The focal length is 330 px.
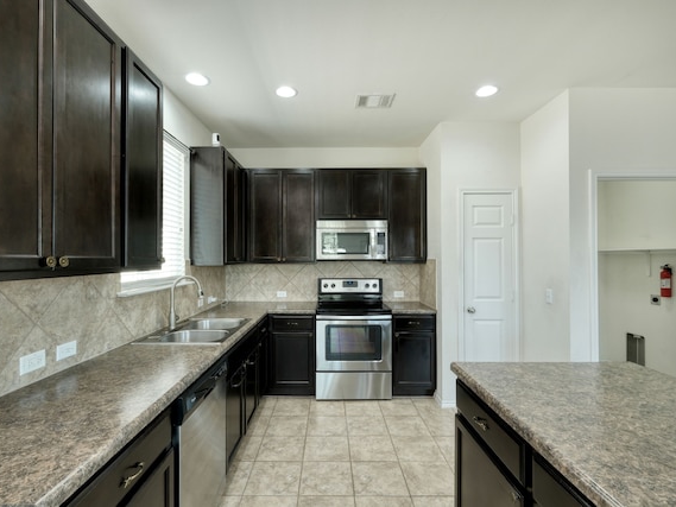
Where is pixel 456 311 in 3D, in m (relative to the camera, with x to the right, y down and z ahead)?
(1.19, 0.58, 3.35)

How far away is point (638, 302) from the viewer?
12.1 ft

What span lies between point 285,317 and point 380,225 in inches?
58.3

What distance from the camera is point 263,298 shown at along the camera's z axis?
4.04 m

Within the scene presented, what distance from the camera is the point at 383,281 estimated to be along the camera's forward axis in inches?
160

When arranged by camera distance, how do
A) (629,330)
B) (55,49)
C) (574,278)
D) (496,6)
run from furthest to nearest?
(629,330) → (574,278) → (496,6) → (55,49)

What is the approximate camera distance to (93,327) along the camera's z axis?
174 centimetres

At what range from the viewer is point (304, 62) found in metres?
2.23

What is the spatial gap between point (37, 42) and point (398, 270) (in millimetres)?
3632

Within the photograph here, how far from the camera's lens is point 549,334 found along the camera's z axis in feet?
9.63

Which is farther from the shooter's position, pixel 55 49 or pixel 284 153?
pixel 284 153

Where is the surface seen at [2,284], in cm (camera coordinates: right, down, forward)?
(-136, 12, 127)

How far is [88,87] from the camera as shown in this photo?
123cm

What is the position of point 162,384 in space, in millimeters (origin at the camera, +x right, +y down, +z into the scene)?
(-755, 559, 1374)

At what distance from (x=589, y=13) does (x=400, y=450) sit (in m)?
3.06

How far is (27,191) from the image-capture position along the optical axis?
945mm

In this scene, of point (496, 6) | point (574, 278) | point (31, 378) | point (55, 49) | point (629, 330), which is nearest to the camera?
point (55, 49)

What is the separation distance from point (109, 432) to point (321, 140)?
11.3ft

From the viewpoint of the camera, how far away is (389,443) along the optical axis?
266 cm

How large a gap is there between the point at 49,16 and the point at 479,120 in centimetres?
332

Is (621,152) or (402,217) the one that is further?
(402,217)

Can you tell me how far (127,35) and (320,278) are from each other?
280 cm

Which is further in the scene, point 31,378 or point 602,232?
point 602,232
